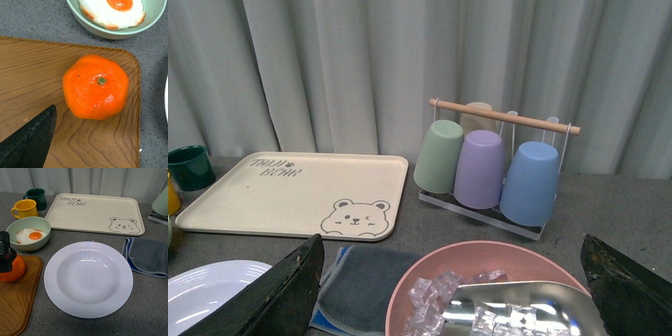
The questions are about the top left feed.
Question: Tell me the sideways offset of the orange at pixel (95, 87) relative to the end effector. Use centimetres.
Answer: 1.8 cm to the left

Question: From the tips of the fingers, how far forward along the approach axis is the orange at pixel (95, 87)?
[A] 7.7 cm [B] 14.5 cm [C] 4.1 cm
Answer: C

